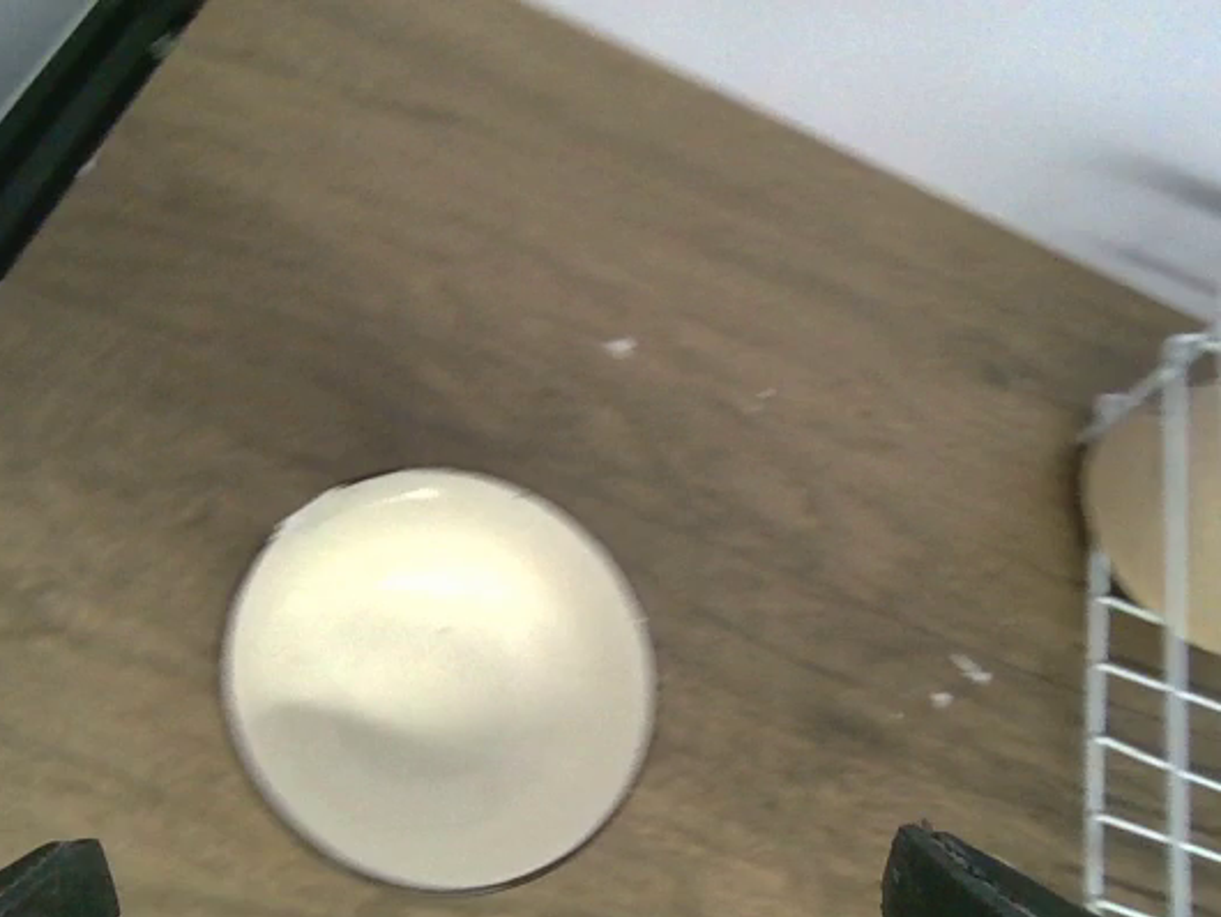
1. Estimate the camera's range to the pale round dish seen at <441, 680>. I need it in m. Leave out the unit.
0.286
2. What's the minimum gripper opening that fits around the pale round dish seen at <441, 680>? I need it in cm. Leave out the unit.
11.3
